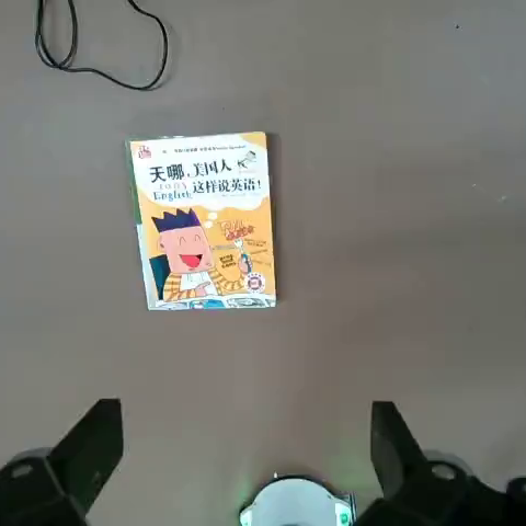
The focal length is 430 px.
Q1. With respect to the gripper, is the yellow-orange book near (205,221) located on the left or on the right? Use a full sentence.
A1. Horizontally, the yellow-orange book near (205,221) is offset from the gripper to the left.

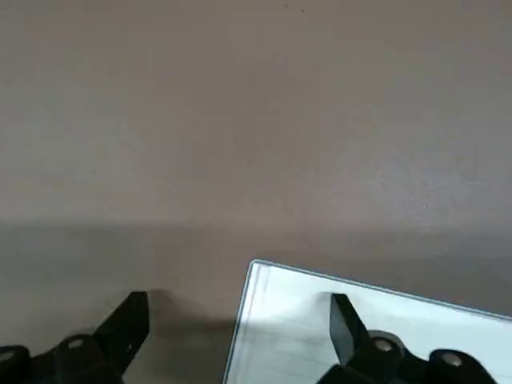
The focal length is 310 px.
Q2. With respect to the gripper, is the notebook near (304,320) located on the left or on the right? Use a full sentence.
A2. Horizontally, the notebook near (304,320) is offset from the gripper to the right.

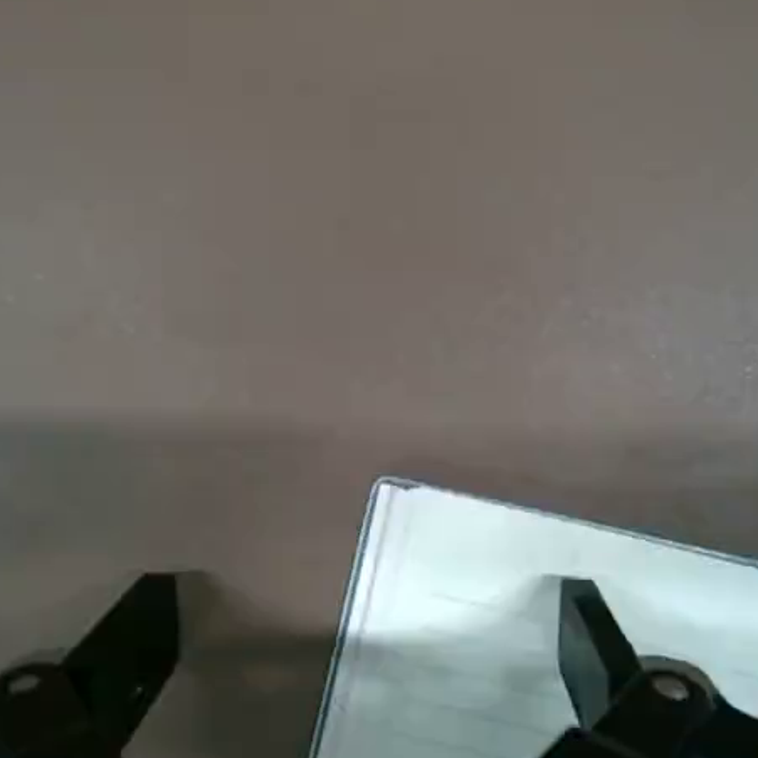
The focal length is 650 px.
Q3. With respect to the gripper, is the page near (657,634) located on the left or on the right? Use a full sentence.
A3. Horizontally, the page near (657,634) is offset from the gripper to the right.

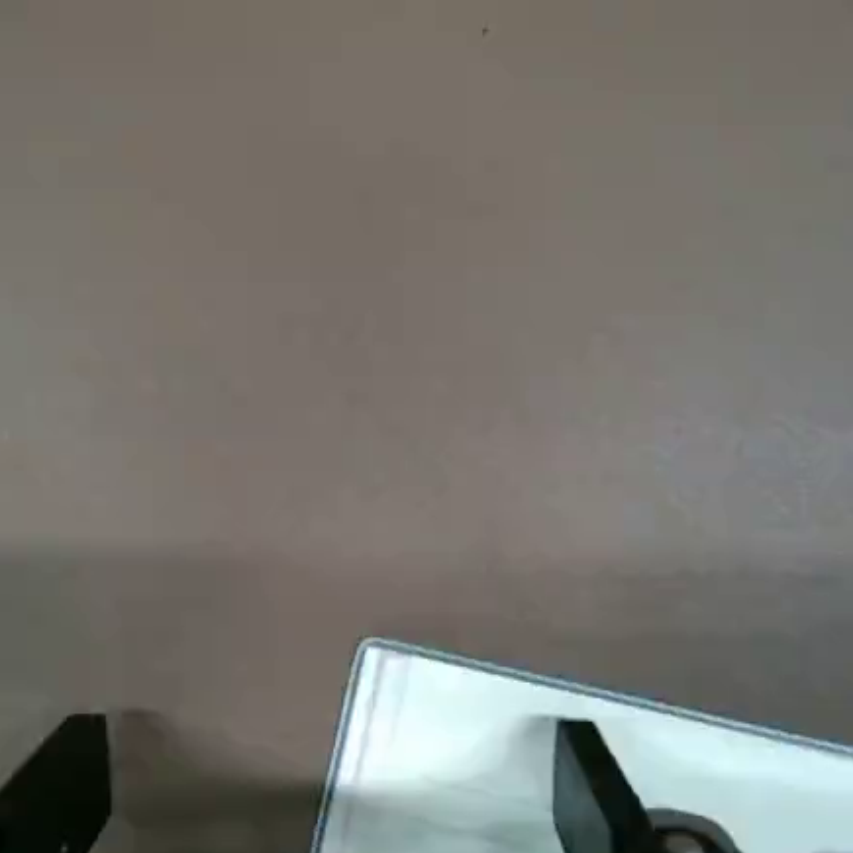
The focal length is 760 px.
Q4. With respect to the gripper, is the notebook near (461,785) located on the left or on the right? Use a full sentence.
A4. Horizontally, the notebook near (461,785) is offset from the gripper to the right.

